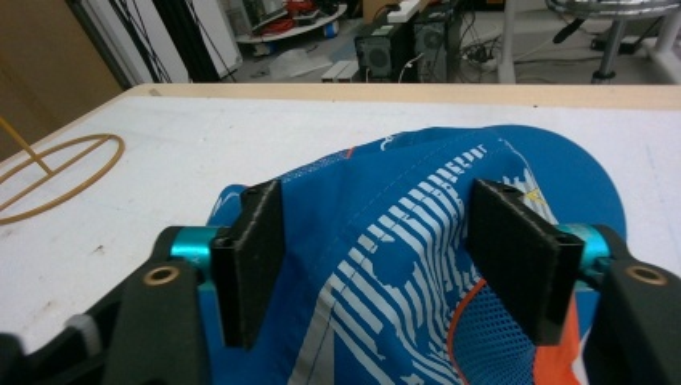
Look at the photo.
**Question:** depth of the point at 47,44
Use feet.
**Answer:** 5.0

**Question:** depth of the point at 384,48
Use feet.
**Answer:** 4.8

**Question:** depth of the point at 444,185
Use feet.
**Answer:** 0.3

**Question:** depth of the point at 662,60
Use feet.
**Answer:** 4.6

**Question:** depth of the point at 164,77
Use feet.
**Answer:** 4.0

